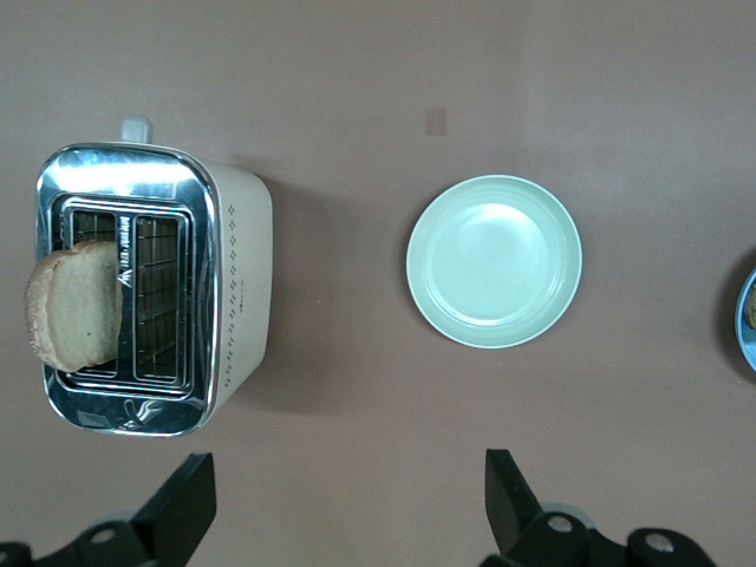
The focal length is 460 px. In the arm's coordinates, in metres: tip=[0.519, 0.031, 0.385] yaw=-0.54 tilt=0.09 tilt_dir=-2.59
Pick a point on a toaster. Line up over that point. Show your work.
Toaster: at (187, 221)
Where the gripper would land: (387, 285)
Offset right in the image ≈ -0.153 m
Offset up in the image ≈ 0.083 m
Image right, in the arm's axes = (cos(yaw), sin(yaw)) = (cos(-0.54), sin(-0.54)) = (0.858, -0.514)
Image up, in the arm's axes = (-sin(yaw), cos(yaw)) = (0.514, 0.858)
Move = offset right · image right + offset up · image up = -0.153 · (0.858, -0.514) + 0.083 · (0.514, 0.858) = (-0.089, 0.150) m
Goal = tip + move = (0.519, 0.031) + (-0.089, 0.150) = (0.430, 0.181) m
Length of the move = √((-0.089)² + 0.150²) = 0.174 m
Lined up before moving (within 0.02 m)? 0.174 ≥ 0.02, so no
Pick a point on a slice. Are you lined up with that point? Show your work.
Slice: at (75, 300)
Where the gripper would land: (387, 285)
Offset right in the image ≈ -0.240 m
Offset up in the image ≈ 0.024 m (measured in the arm's xy plane; from this camera angle, the point appears below the landing spot)
Image right, in the arm's axes = (cos(yaw), sin(yaw)) = (cos(-0.54), sin(-0.54)) = (0.858, -0.514)
Image up, in the arm's axes = (-sin(yaw), cos(yaw)) = (0.514, 0.858)
Move = offset right · image right + offset up · image up = -0.240 · (0.858, -0.514) + 0.024 · (0.514, 0.858) = (-0.194, 0.144) m
Goal = tip + move = (0.519, 0.031) + (-0.194, 0.144) = (0.325, 0.175) m
Length of the move = √((-0.194)² + 0.144²) = 0.242 m
Lined up (within 0.02 m)? 0.242 ≥ 0.02, so no
